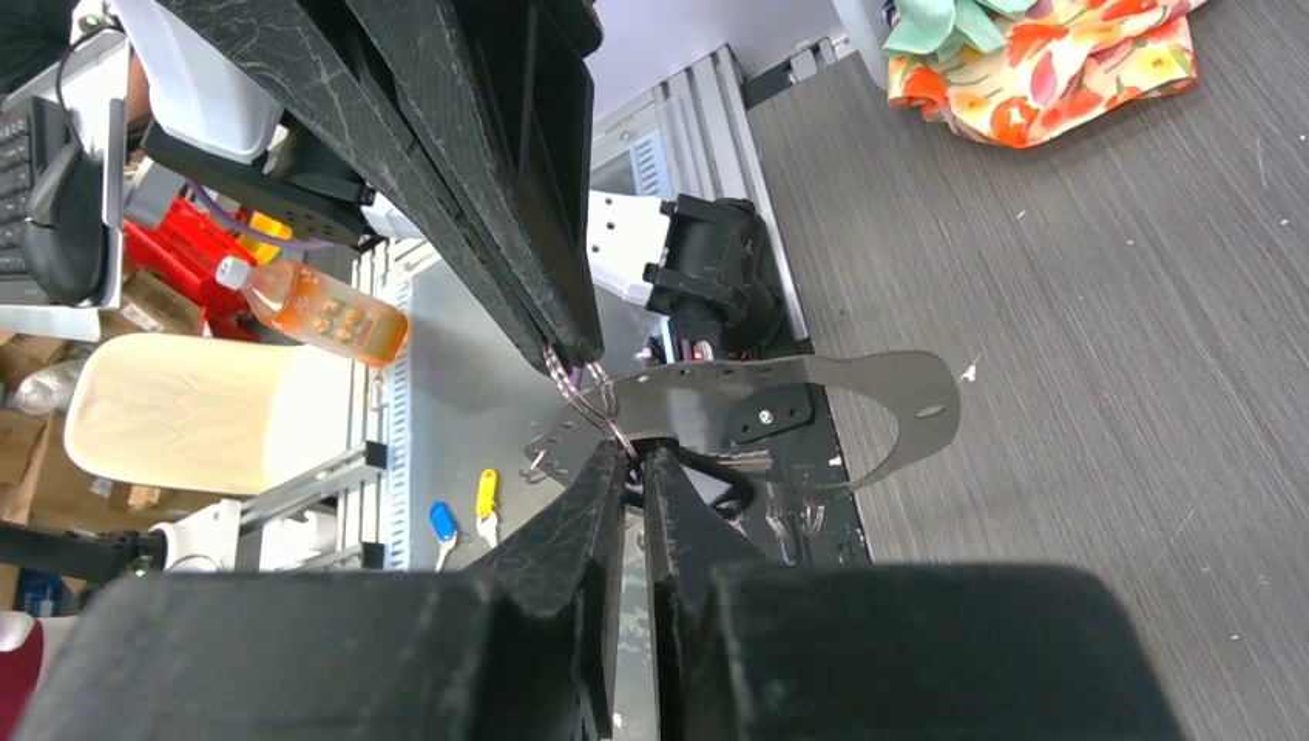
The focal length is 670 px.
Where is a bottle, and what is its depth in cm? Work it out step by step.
Location: (306, 304)
Endpoints: (296, 339), (325, 274)
Span in pixels = √((325 − 296)² + (339 − 274)²) = 71 px
Actual span ≈ 7.6 cm
Depth = focal length × actual span / span in pixels = 670 × 7.6 / 71 = 71.7 cm
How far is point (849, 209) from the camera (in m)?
0.545
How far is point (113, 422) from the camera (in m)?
1.427
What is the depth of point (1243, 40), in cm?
42.8
